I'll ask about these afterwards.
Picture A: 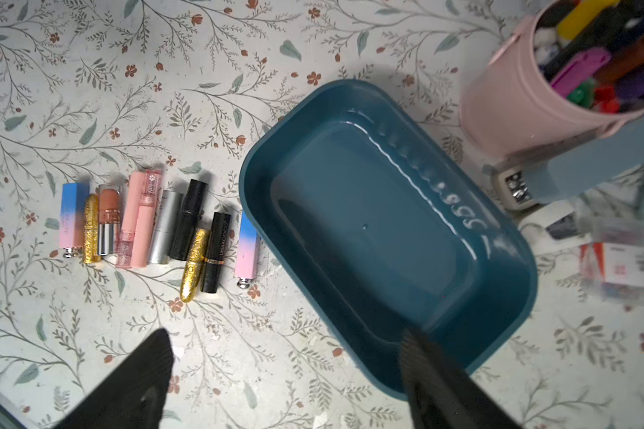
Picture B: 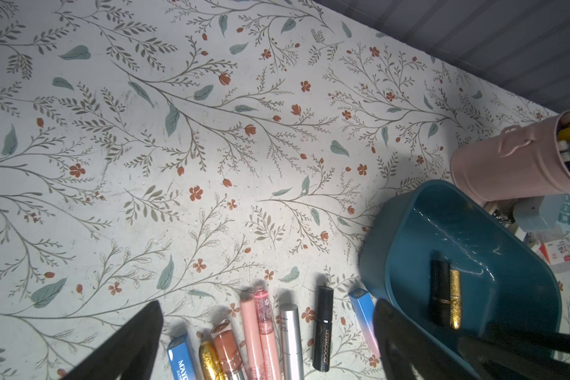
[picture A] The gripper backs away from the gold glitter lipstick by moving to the right.
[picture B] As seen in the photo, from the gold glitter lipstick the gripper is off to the left.
